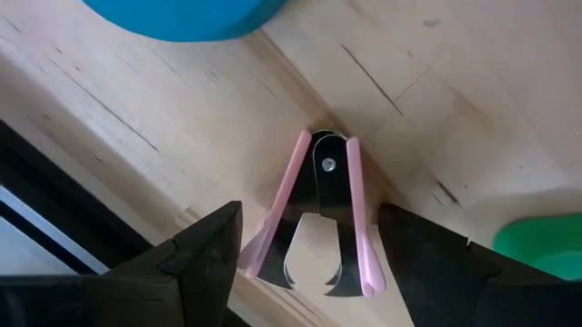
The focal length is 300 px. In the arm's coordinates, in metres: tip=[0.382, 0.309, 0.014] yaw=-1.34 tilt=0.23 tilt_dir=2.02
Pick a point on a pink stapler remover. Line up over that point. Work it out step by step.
Pink stapler remover: pixel (322, 183)
Going straight down, the gripper lands at: (320, 217)
Gap right in the picture ≈ 0.002 m
Gap up in the picture ≈ 0.022 m
Picture right, in the arm's axes = (cos(yaw), sin(yaw)) = (cos(-1.34), sin(-1.34)) = (0.229, -0.973)
Picture up, in the arm's axes = (-sin(yaw), cos(yaw)) = (0.973, 0.229)
Move = gap right × picture right + gap up × picture up = 0.002 × (0.229, -0.973) + 0.022 × (0.973, 0.229) = (0.022, 0.003) m
Goal = tip + move = (0.382, 0.309) + (0.022, 0.003) = (0.404, 0.312) m
Length of the move = √(0.022² + 0.003²) = 0.022 m
Lined up before moving (within 0.02 m)? 0.022 ≥ 0.02, so no
